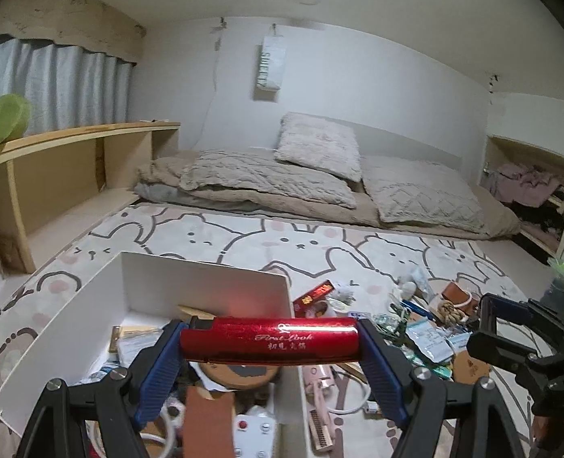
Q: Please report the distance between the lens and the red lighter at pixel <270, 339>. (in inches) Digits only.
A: 3.9
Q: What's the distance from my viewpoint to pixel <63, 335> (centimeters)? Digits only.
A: 17.5
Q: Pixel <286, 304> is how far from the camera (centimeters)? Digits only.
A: 30.9
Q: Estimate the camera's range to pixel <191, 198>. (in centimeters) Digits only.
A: 87.5
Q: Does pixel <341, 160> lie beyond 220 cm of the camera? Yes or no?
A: no
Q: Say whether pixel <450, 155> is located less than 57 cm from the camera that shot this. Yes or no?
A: no
